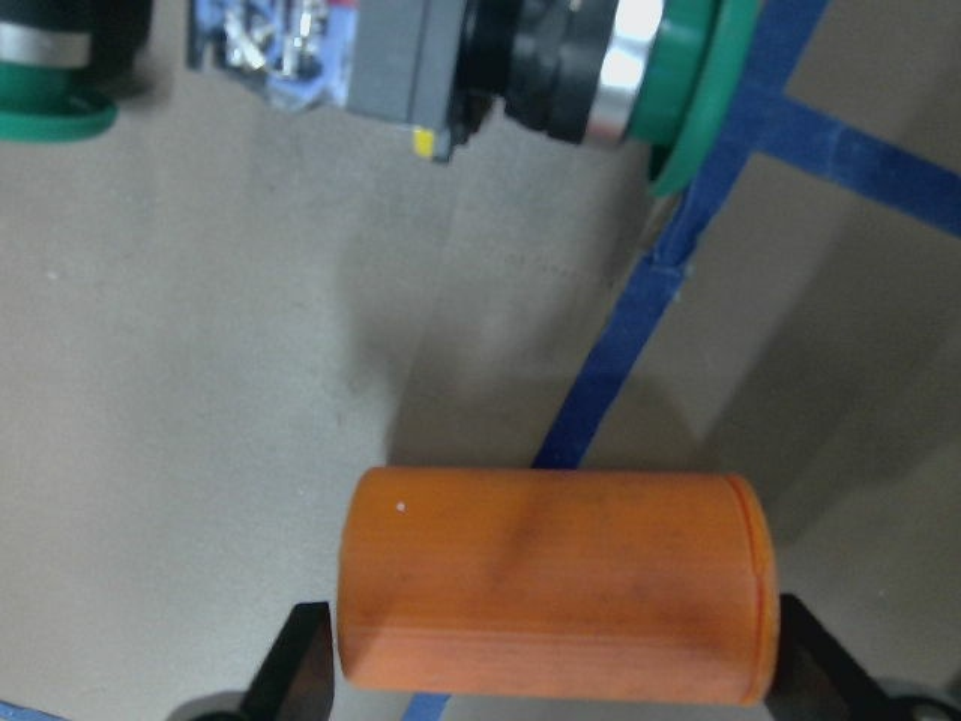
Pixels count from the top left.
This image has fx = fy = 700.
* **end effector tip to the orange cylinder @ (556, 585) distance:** 36 mm
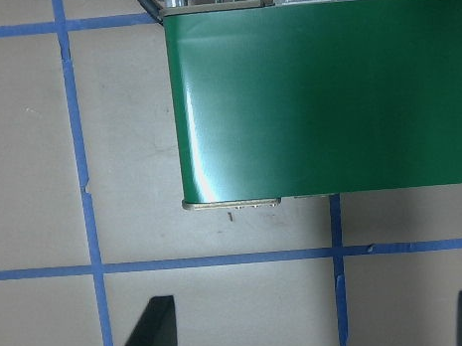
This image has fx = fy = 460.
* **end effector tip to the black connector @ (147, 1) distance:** 337 mm
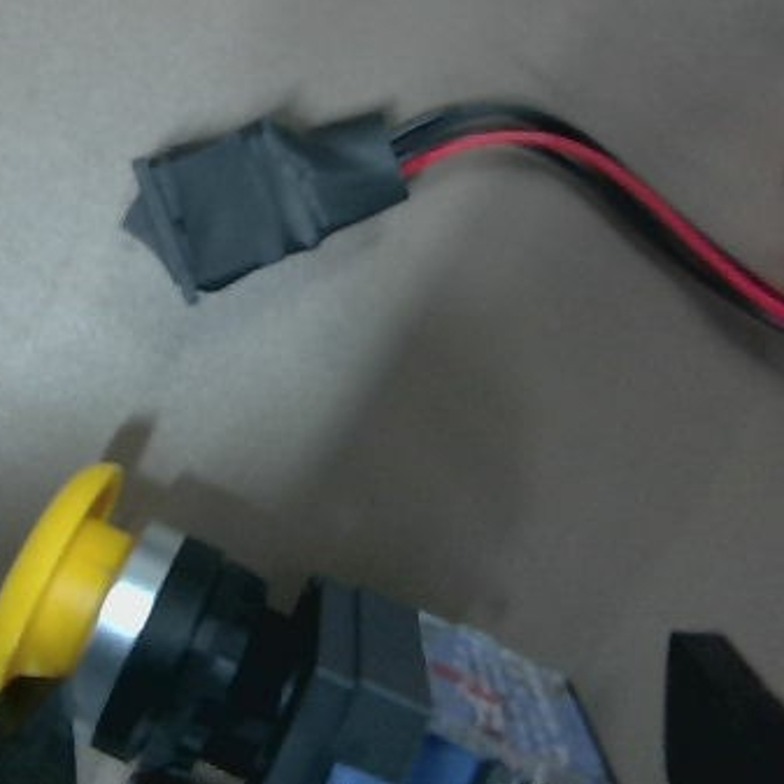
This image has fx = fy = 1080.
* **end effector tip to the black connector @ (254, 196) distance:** 72 mm
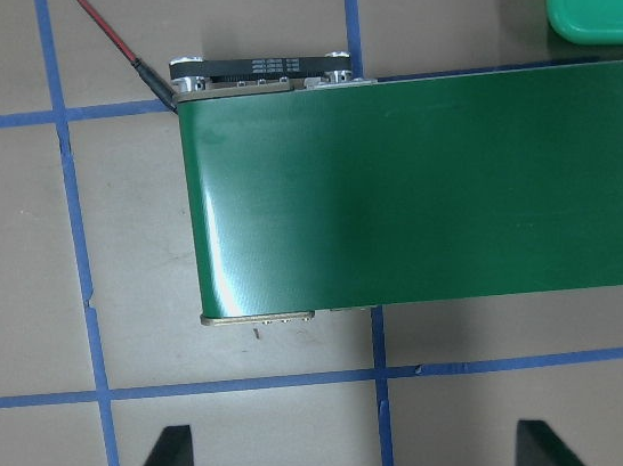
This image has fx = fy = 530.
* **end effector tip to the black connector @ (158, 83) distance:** 337 mm
